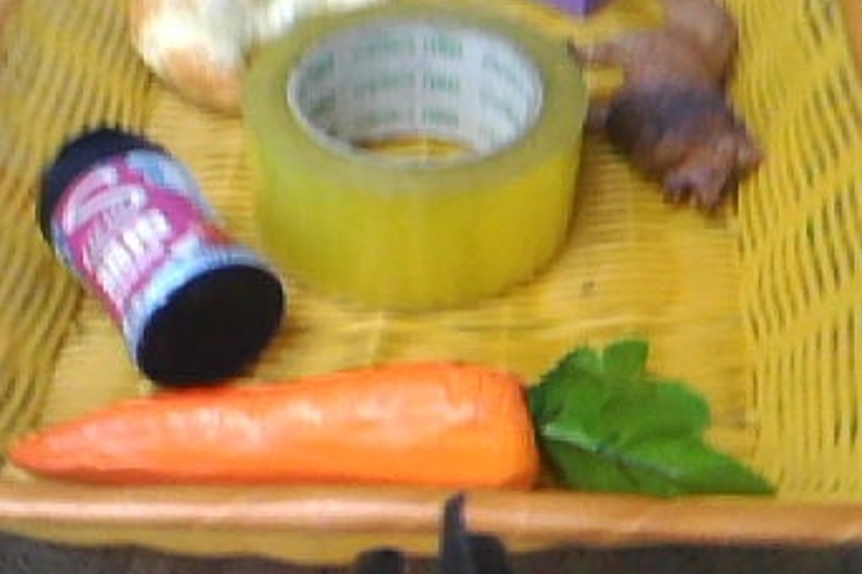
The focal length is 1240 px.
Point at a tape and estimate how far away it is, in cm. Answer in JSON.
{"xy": [414, 127], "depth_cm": 44.9}
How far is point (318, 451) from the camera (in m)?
0.316
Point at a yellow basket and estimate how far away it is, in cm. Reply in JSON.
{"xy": [807, 310], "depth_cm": 35.5}
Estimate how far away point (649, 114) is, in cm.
41.6
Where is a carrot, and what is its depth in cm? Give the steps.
Pixel: (394, 424)
Edge pixels: (51, 425), (533, 425)
Size in pixels = 533 - 51 = 482 px
True size ~ 12.9 cm
Depth = focal length * true size / size in pixels = 1240 * 12.9 / 482 = 33.2 cm
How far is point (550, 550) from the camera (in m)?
0.337
